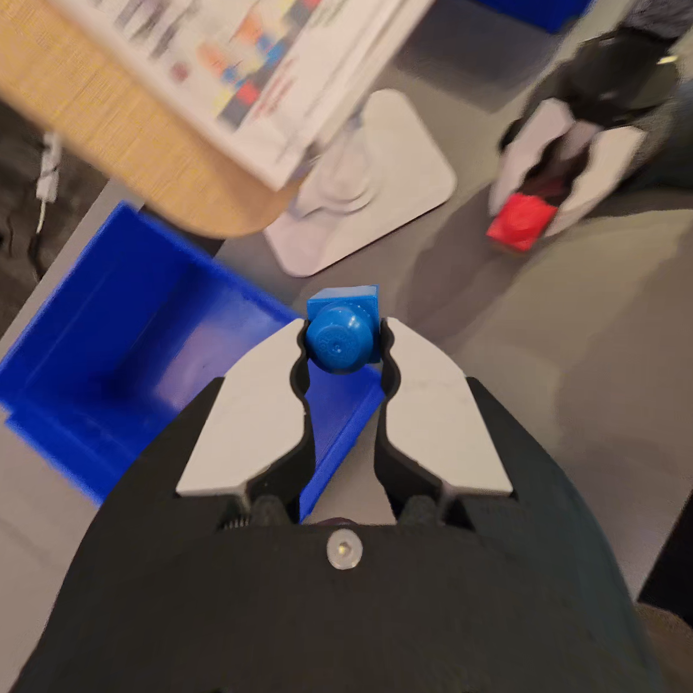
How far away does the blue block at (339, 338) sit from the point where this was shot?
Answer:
0.110 m.
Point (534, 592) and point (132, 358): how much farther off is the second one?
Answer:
0.305 m.
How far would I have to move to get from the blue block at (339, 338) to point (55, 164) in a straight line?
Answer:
1.647 m.
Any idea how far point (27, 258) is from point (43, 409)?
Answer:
1.439 m.
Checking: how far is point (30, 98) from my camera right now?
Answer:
0.121 m.
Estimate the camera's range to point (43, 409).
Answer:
0.271 m.
